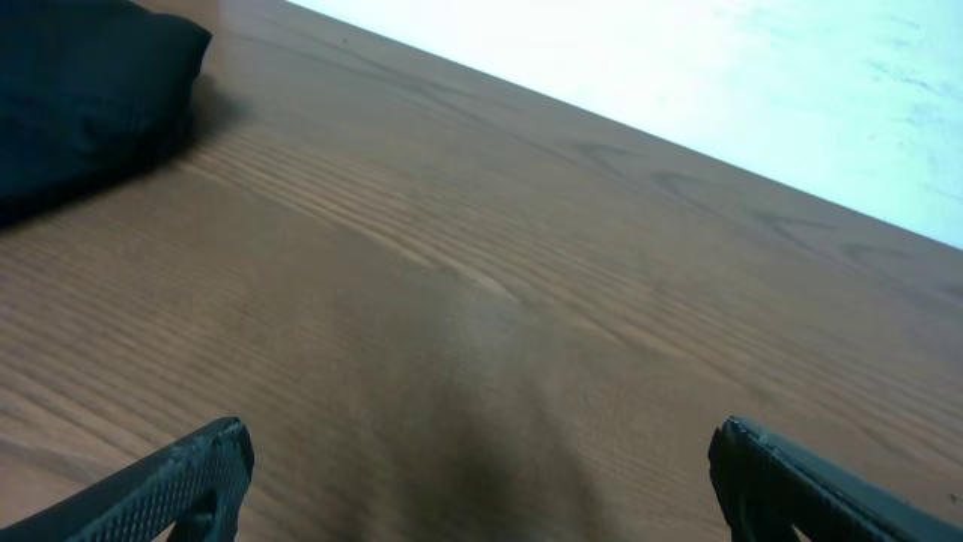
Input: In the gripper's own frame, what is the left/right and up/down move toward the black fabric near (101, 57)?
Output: 23.4 cm left, then 6.0 cm up
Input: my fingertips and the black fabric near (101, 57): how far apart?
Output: 34.8 cm
